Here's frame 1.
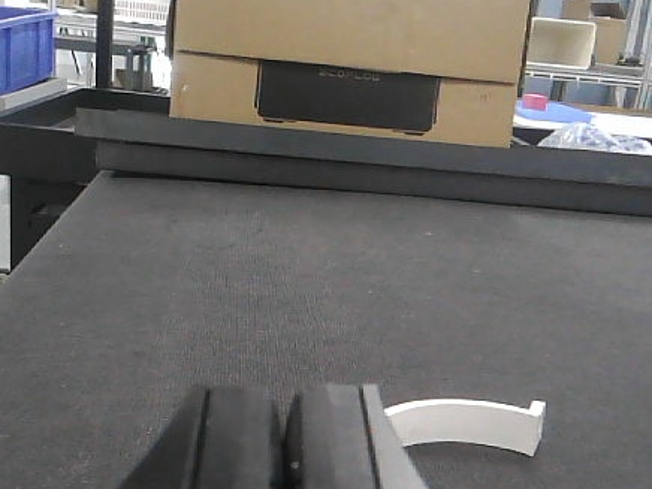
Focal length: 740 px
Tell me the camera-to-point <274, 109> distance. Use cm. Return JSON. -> {"value_cm": 95.5}
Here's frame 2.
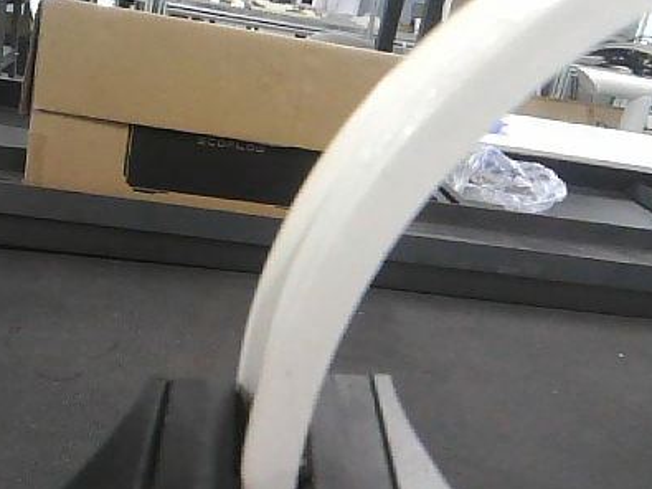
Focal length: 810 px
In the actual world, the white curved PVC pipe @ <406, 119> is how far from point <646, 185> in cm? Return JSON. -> {"value_cm": 224.8}
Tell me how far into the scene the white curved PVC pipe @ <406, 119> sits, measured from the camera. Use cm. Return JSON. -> {"value_cm": 8.4}
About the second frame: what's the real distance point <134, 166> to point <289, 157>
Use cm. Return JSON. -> {"value_cm": 18.3}
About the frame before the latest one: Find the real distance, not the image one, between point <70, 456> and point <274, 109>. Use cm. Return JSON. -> {"value_cm": 64.5}
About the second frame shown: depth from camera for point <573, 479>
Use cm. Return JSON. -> {"value_cm": 73.7}
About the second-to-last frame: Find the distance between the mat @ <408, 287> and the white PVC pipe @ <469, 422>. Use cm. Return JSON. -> {"value_cm": 23.6}
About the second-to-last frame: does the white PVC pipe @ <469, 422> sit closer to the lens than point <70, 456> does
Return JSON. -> {"value": false}
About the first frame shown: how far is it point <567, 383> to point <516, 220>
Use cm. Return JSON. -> {"value_cm": 42.6}
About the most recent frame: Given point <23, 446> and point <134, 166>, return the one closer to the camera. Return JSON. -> {"value": "point <23, 446>"}
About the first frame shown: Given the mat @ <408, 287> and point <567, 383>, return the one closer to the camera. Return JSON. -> {"value": "point <567, 383>"}
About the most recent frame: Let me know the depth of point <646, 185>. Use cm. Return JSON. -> {"value_cm": 217.8}
